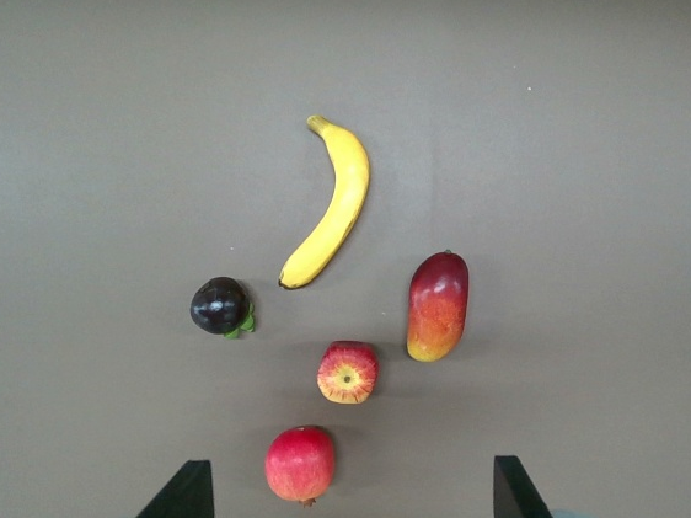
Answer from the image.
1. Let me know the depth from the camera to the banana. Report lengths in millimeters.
511
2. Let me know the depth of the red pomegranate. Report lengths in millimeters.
506
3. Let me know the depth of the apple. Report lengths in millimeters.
495
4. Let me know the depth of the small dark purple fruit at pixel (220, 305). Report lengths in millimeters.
499
